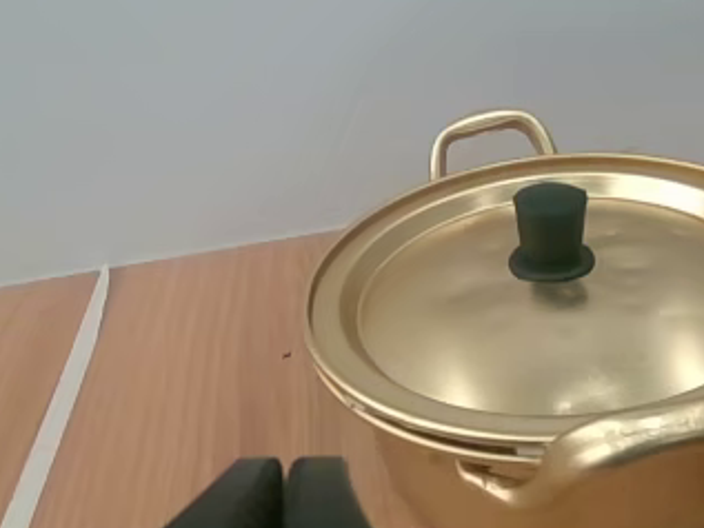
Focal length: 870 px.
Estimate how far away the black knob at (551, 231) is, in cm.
28.1
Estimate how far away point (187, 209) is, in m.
0.486
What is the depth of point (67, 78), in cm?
44.1
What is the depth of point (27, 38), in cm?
42.8
